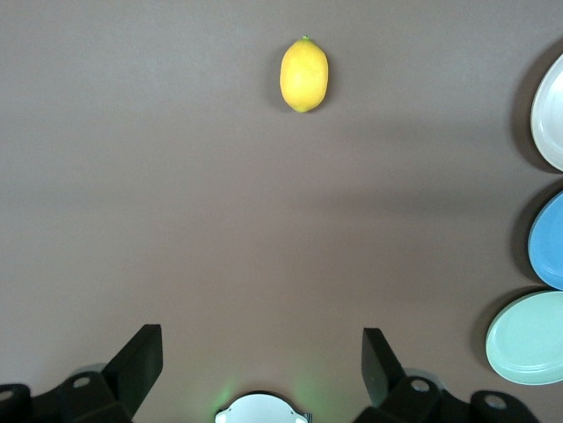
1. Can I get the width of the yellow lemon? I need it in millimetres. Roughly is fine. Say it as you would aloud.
sixty-three millimetres
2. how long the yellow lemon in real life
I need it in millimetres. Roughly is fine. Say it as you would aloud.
ninety-four millimetres
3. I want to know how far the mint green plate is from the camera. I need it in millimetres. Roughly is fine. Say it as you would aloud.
six hundred four millimetres
